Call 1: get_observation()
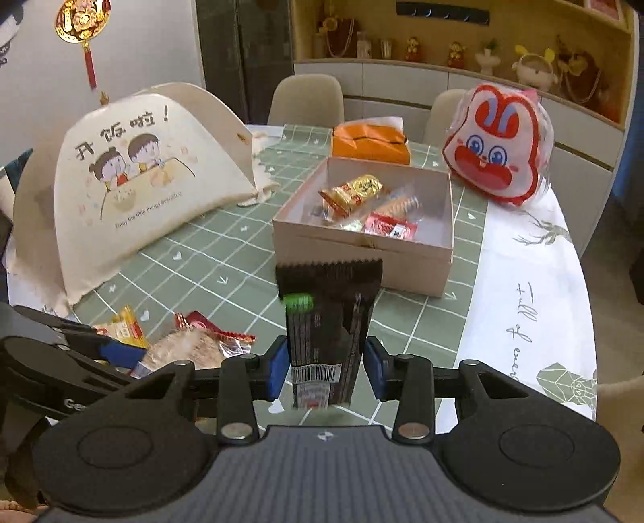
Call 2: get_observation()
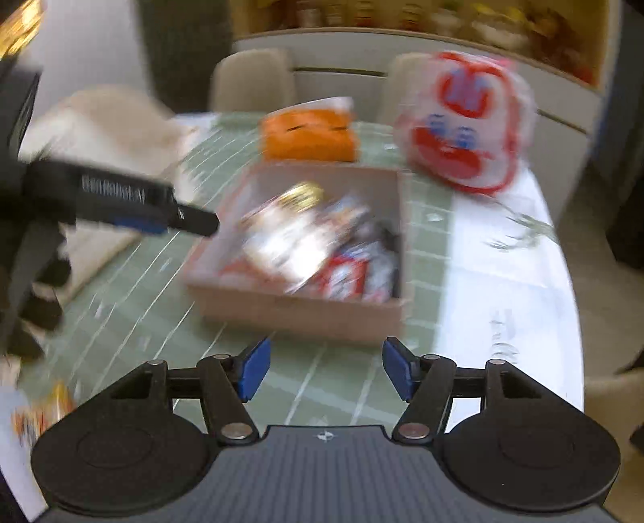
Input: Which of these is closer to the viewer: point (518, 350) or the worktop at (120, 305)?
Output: point (518, 350)
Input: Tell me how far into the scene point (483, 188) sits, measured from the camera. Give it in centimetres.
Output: 38.6 cm
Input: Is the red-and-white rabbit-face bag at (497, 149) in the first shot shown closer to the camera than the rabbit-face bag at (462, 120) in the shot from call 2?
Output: no
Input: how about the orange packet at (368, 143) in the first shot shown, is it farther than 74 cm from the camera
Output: no
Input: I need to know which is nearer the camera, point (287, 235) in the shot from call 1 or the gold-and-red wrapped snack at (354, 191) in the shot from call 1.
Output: point (287, 235) in the shot from call 1
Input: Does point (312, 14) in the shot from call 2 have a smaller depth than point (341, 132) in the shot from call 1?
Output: no
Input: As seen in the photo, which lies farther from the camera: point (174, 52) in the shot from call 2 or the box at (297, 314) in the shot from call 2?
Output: point (174, 52) in the shot from call 2
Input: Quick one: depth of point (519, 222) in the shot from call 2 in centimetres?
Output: 36.7 cm
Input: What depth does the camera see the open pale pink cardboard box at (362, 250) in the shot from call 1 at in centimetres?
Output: 31.3 cm
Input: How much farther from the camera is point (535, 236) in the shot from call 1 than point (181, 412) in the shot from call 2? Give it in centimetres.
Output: 17.5 cm
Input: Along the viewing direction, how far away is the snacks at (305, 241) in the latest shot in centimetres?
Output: 27.5 cm
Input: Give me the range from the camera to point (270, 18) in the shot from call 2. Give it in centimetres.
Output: 114.7 cm
